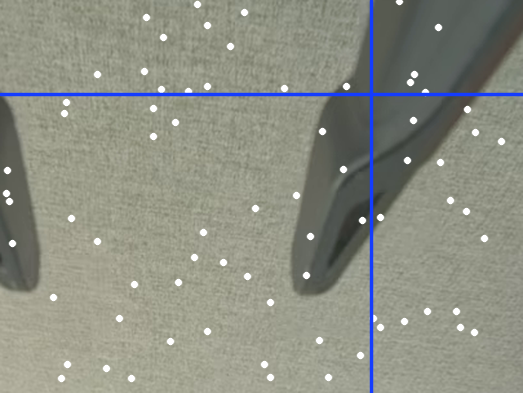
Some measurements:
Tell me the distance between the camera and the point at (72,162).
About 22.9cm from the camera.
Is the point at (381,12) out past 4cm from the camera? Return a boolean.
true
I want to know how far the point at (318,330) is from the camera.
I'd say 29.1cm.
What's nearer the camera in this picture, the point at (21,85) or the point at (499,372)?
The point at (21,85) is nearer.
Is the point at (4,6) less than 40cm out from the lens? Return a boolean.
true
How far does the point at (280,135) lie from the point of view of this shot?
I'd say 21.8cm.
